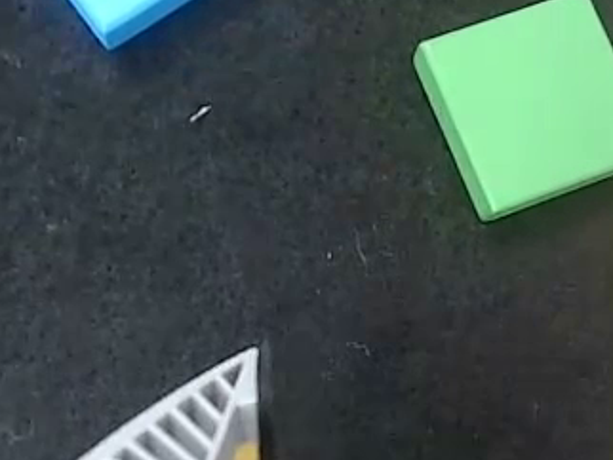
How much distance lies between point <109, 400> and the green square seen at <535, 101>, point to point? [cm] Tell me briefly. About 9.4 cm apart.
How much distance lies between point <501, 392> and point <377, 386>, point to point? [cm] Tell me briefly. About 2.2 cm apart.
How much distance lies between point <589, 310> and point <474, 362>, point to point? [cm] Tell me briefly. About 2.4 cm apart.
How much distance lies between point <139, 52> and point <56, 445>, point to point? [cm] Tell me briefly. About 7.3 cm apart.
